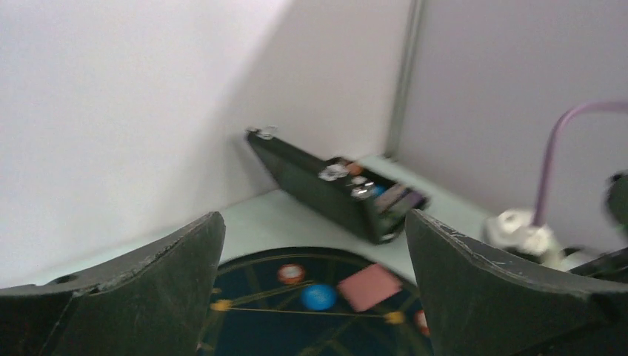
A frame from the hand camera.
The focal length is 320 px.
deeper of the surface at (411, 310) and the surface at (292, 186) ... the surface at (292, 186)
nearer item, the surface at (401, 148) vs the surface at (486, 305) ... the surface at (486, 305)
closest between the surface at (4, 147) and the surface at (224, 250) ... the surface at (4, 147)
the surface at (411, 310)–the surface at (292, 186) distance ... 13 inches
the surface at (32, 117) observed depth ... 18 inches
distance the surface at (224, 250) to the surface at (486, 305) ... 24 inches
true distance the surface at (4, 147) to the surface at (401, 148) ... 37 inches
